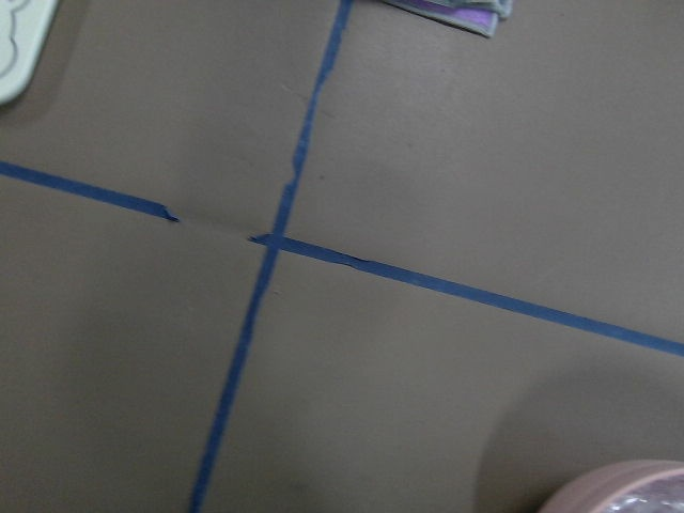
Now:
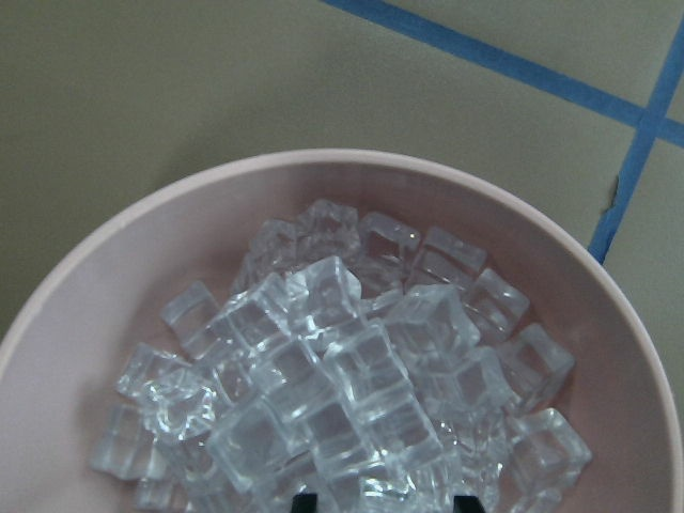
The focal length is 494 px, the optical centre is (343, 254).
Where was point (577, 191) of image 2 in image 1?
out of view
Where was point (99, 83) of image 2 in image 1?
[455, 389]
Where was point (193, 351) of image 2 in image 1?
out of view
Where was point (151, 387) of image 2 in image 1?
out of view
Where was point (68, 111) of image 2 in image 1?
[439, 408]
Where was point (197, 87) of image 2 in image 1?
[508, 384]
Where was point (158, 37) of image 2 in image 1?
[485, 359]
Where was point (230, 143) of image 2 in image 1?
[530, 414]
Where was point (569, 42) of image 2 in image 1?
out of view
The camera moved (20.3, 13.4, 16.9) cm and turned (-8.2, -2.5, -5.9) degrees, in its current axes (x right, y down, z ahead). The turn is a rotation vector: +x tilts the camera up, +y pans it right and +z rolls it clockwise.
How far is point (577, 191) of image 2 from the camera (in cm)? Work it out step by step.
Same point in image 1: out of view, so can't triangulate
Estimated depth ≈ 23.2 cm
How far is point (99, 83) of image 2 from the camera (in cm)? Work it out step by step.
Same point in image 1: (455, 389)
Lens distortion: small
Without the rotation = (455, 389) rotated by (8.2, 2.5, 5.9) degrees = (464, 328)
Disparity in x = 464 - 99 = 365 px
Pixels from centre = 464 - 343 = 121 px
Depth = (focal length × move right - pixels from centre × move ahead) / disparity = (494 × 20.3 - 121 × 16.9) / 365 = (10028.2 - 2044.9) / 365 = 7983.3 / 365 = 21.9 cm
